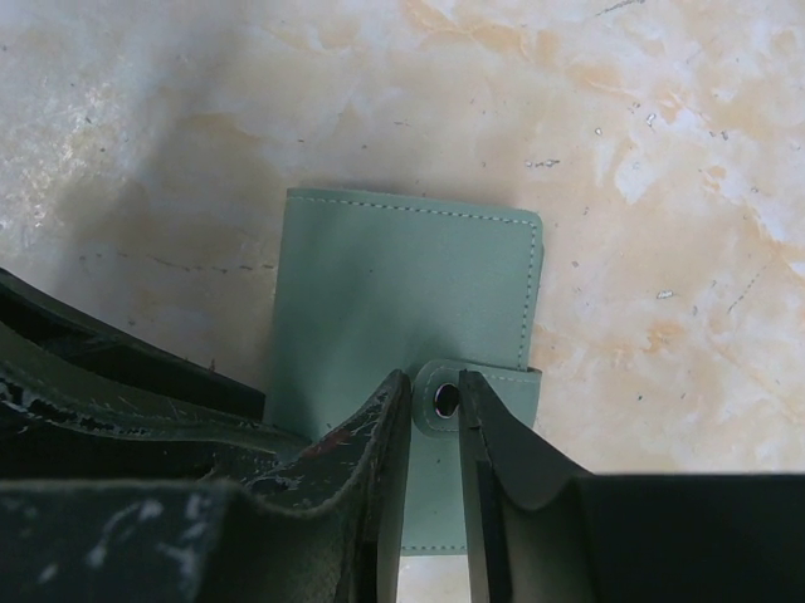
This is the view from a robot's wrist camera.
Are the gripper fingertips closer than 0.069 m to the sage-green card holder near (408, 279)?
Yes
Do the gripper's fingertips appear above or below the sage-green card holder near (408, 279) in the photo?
Below
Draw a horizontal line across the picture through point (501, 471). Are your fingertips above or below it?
Above
